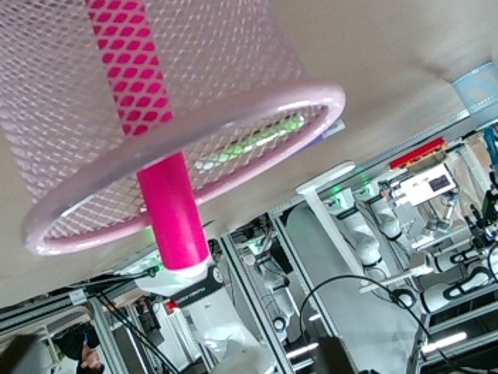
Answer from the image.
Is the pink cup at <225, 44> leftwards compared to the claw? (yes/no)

no

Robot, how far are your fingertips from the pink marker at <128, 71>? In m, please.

The distance from the fingertips to the pink marker at <128, 71> is 0.093 meters.

